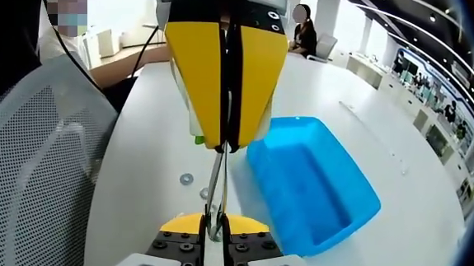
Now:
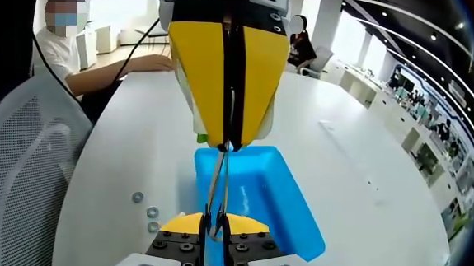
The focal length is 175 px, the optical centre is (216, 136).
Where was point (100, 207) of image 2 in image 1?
[140, 197]
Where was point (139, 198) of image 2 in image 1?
[188, 180]
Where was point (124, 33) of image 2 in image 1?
[125, 35]
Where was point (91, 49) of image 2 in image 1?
[94, 52]
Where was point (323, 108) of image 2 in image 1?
[340, 89]
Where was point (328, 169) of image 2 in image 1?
[357, 142]
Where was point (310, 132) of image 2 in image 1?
[334, 110]
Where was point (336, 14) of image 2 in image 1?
[335, 1]
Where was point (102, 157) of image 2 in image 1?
[135, 143]
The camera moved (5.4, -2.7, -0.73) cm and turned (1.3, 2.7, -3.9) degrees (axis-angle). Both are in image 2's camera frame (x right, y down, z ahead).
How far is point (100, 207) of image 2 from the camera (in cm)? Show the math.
Same point in image 1: (140, 197)
Lens distortion: too large to triangulate
Depth by eye ~ 18.0 cm
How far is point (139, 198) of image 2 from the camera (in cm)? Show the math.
Same point in image 1: (188, 180)
Lens distortion: too large to triangulate
Depth by eye ~ 20.6 cm
